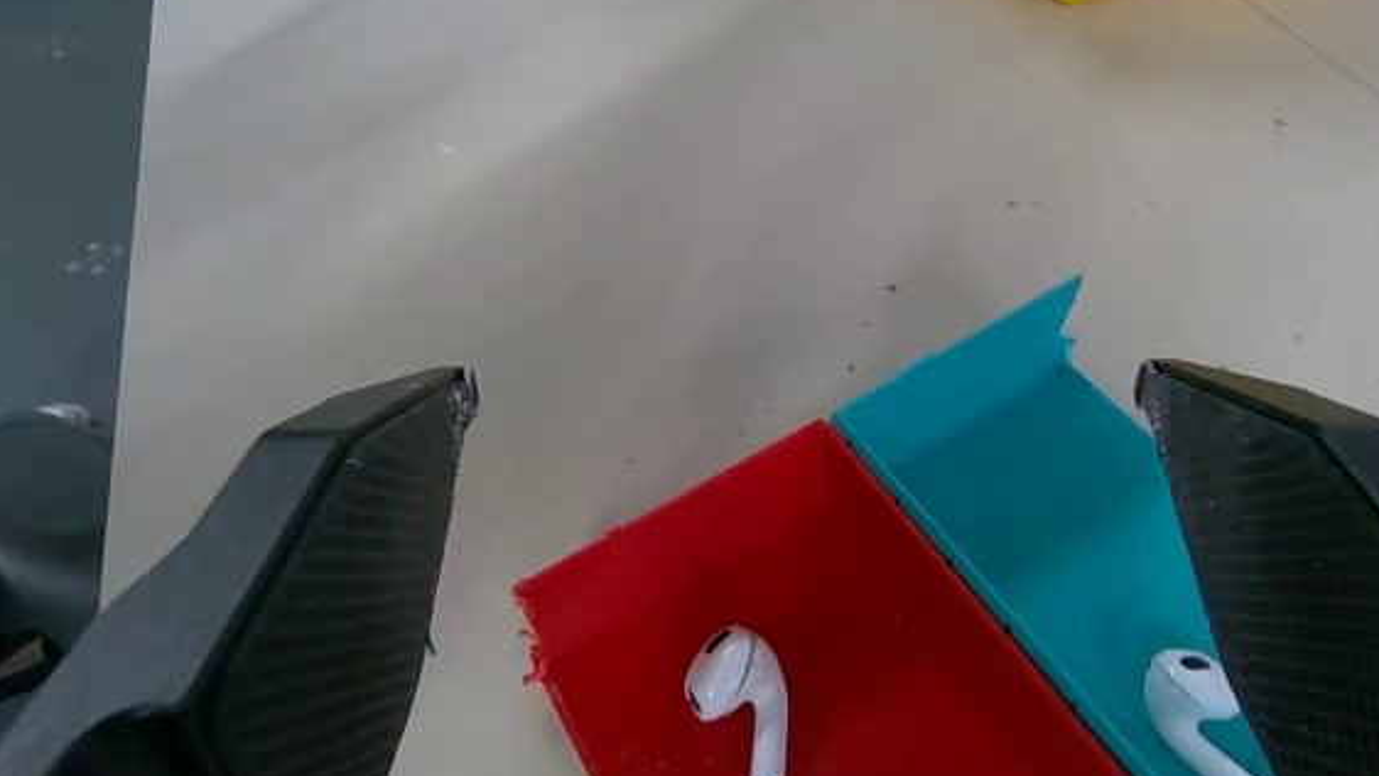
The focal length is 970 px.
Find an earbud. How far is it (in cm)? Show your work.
Position in the image: (737, 671)
Edge pixels: (706, 644), (786, 755)
Apparent size = sqrt((786 - 706)^2 + (755 - 644)^2) = 137 px
Real size: about 2.6 cm
Distance from the camera = focal length * real size / apparent size = 970 * 2.6 / 137 = 18.4 cm
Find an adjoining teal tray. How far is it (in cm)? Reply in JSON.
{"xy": [992, 455], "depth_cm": 23.5}
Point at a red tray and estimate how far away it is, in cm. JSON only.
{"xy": [928, 725], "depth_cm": 19.6}
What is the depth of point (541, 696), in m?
0.212
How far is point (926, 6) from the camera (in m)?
0.382
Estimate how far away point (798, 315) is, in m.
0.282
